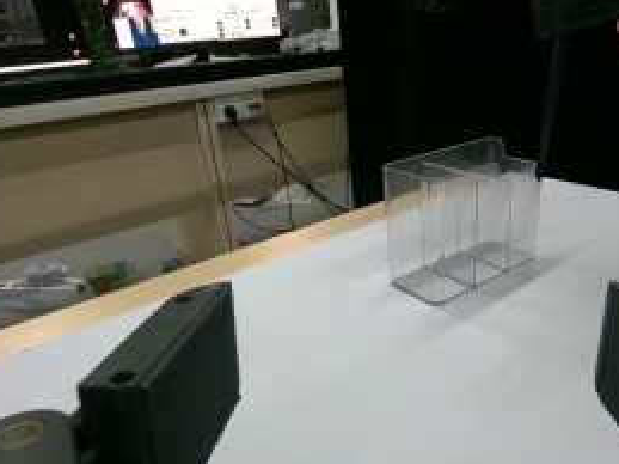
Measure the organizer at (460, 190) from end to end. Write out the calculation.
True size: about 12.6 cm
Edge pixels: (459, 145), (467, 291)
Apparent size = sqrt((467 - 459)^2 + (291 - 145)^2) = 146 px
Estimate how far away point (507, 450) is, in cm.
26.6
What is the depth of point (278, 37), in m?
1.81
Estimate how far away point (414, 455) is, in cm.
26.6
